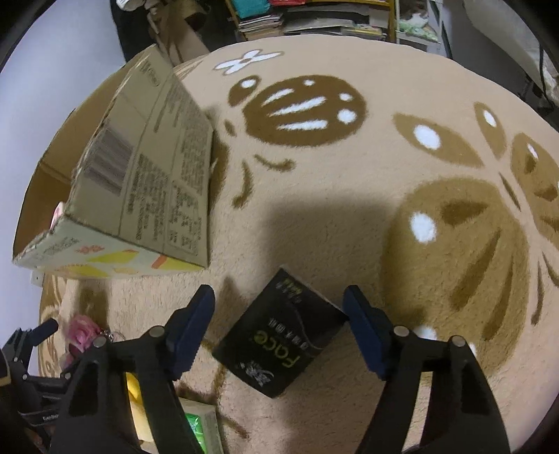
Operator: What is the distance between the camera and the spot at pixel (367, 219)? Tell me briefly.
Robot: That's 0.133 meters.
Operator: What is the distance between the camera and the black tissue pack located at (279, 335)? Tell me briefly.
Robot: That's 0.101 meters.
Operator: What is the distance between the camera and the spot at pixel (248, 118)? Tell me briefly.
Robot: That's 0.189 meters.
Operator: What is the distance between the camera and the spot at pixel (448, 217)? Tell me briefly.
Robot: That's 0.118 meters.
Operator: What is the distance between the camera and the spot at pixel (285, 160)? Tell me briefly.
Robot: That's 0.163 meters.
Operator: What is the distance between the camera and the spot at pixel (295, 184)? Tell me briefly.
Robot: That's 0.153 meters.
